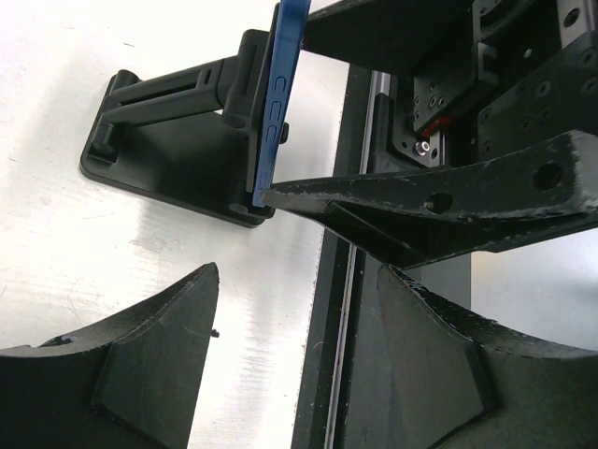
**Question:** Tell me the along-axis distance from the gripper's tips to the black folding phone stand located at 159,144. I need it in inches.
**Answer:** around 4.0 inches

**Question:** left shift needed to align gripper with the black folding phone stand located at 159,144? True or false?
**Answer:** true

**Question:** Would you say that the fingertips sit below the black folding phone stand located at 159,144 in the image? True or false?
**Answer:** true

